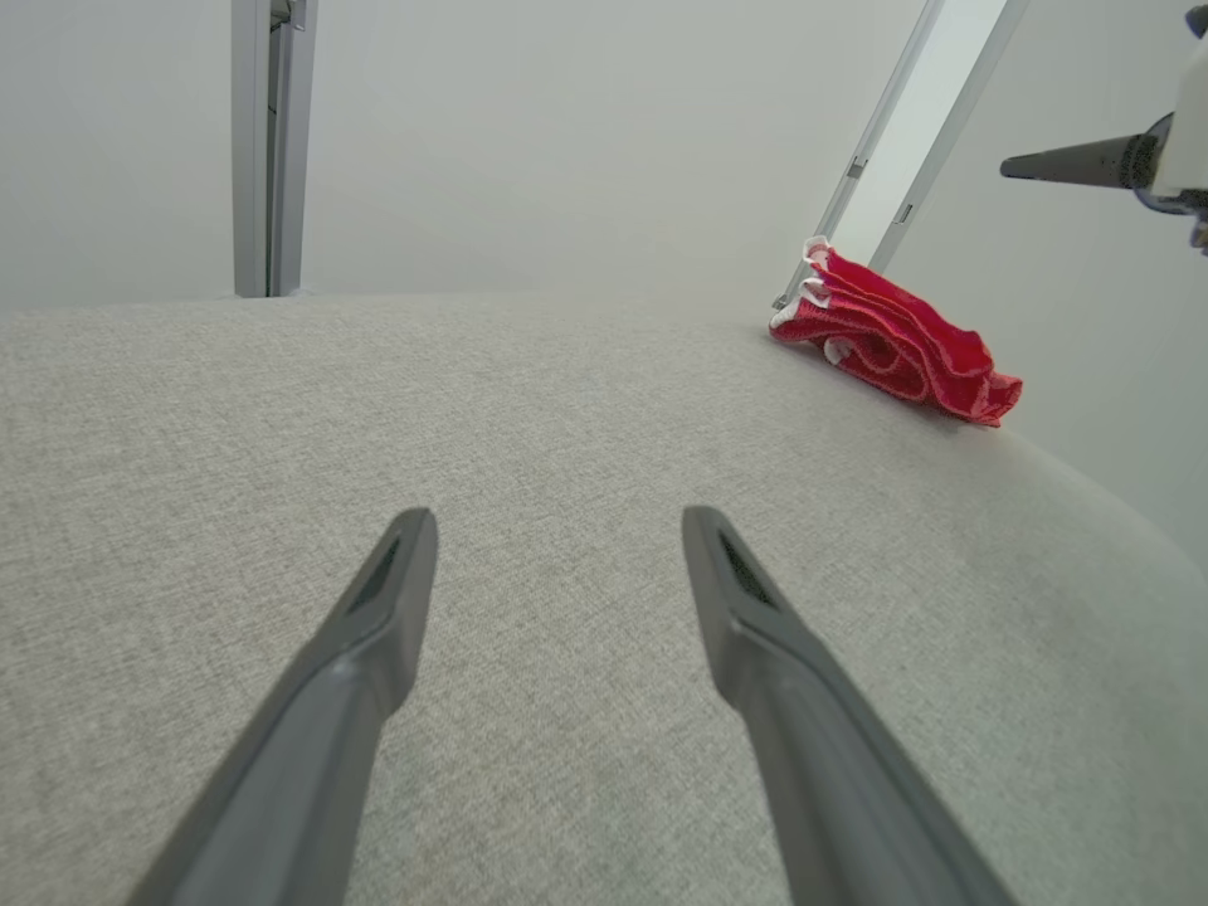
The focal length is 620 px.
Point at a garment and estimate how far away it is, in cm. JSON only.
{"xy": [896, 340], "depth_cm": 41.0}
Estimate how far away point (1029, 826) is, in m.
0.180
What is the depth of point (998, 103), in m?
0.931
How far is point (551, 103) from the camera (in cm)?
68.1
